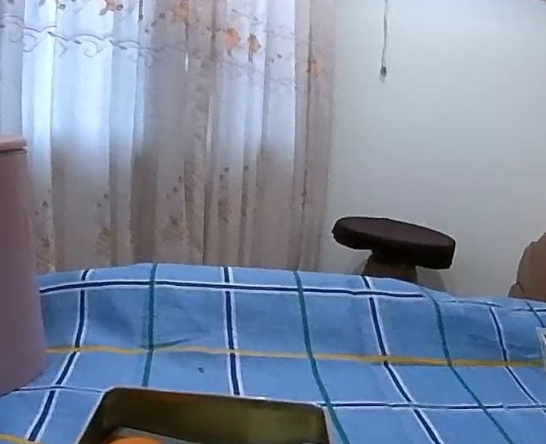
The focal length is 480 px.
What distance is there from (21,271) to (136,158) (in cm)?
113.9

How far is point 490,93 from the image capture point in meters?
2.384

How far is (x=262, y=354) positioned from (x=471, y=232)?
235.4 centimetres

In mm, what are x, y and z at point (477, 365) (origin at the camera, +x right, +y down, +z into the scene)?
(228, 142, 471)

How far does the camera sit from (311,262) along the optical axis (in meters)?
2.655

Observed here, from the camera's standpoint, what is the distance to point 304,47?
90.87 inches

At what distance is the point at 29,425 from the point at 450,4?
2797mm

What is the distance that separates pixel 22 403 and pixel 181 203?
1.210 m

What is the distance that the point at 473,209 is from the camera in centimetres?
250.2

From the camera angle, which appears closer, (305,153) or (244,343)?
(244,343)

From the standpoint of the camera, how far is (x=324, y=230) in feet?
8.966

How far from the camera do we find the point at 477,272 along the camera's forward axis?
8.242 feet

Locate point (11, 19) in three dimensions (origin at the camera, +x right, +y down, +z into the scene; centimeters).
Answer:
(-55.3, -50.5, 90.3)

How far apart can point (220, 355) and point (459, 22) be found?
258.9 centimetres

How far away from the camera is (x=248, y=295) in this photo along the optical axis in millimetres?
486

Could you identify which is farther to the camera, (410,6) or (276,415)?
(410,6)

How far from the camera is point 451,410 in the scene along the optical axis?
0.382m

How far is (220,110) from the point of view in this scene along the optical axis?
5.763 ft

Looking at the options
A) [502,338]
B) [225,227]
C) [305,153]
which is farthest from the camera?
[305,153]

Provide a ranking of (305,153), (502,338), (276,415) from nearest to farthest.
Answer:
1. (276,415)
2. (502,338)
3. (305,153)

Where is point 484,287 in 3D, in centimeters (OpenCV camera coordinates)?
(119.5, 29.9, 249.4)

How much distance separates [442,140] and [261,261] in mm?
1232

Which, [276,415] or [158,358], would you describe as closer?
[276,415]
